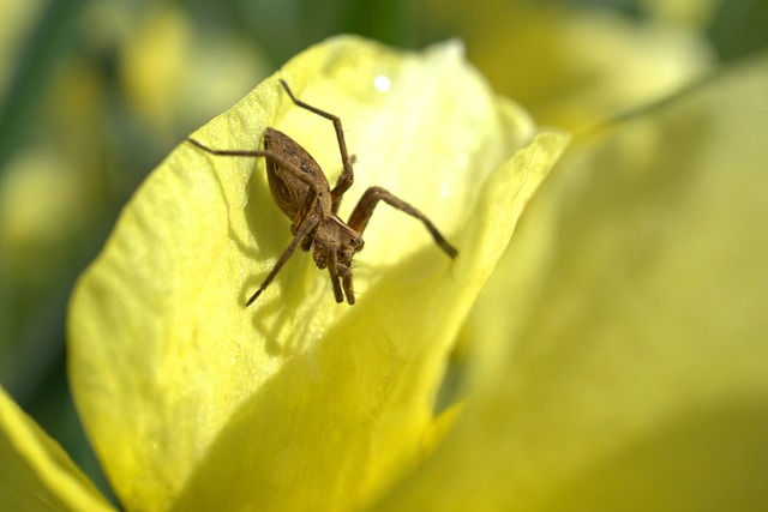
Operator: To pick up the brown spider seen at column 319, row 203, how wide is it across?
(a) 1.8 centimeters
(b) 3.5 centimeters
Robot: a
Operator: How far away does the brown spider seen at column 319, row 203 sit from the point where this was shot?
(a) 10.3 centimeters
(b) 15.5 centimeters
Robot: b
